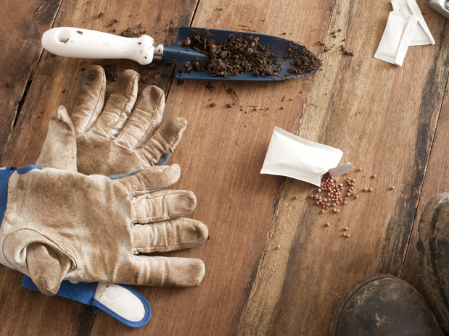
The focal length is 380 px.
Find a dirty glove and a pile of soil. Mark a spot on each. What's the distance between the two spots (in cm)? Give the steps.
Dirty glove: pixel (102, 165), depth ≈ 38.6 cm
Pile of soil: pixel (246, 56), depth ≈ 42.2 cm
Offset in the image plane ≈ 19.0 cm
Depth offset = 42.2 - 38.6 = 3.6 cm
Distance = √(offset in the image plane² + depth offset²) = √(19.0² + 3.6²) = 19.3 cm
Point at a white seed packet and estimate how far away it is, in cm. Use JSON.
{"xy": [302, 158], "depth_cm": 41.1}
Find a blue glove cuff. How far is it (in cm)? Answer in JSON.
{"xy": [88, 298], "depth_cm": 37.5}
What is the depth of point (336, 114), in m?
0.44
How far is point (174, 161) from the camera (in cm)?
42.3
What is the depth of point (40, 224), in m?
0.35
